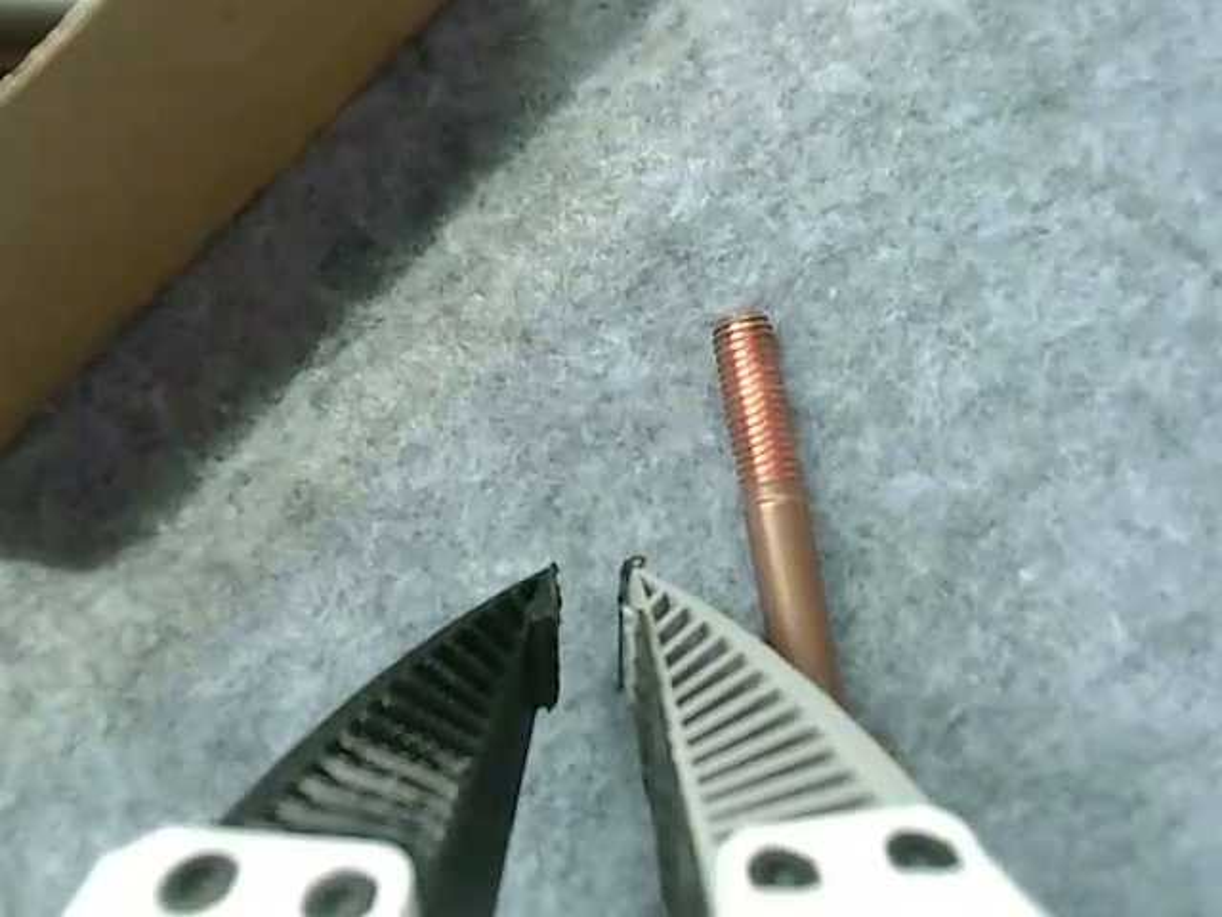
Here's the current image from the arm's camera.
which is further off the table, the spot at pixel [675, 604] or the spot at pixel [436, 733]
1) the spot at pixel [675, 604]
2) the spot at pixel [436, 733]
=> 2)
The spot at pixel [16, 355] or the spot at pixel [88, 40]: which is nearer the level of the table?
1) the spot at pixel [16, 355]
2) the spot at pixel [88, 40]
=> 1)
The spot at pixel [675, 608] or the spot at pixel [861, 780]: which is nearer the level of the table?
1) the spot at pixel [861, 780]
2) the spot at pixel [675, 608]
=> 2)
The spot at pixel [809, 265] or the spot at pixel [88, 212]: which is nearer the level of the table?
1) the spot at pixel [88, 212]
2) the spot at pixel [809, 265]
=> 2)
